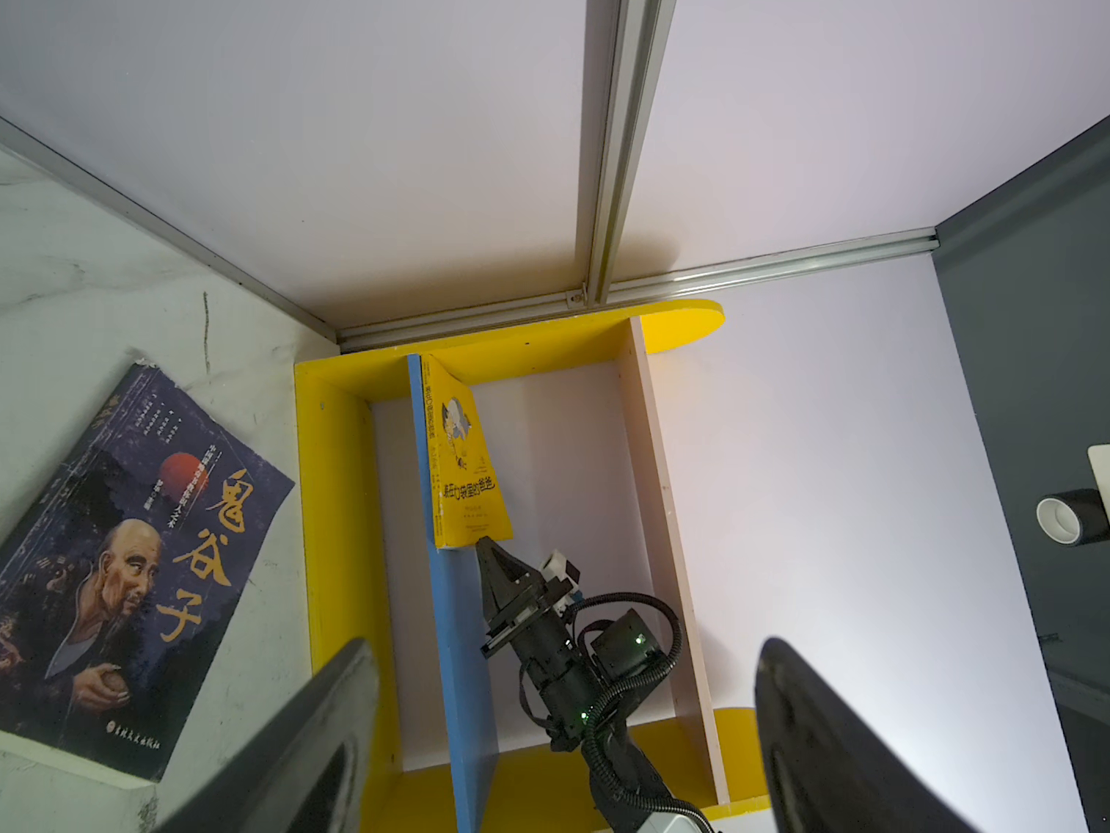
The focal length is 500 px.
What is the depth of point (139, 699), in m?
0.300
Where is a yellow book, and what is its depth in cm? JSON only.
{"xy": [464, 500], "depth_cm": 60.1}
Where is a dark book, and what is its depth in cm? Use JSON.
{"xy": [73, 651], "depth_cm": 27.0}
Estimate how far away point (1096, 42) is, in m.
0.423
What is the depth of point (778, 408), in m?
0.775
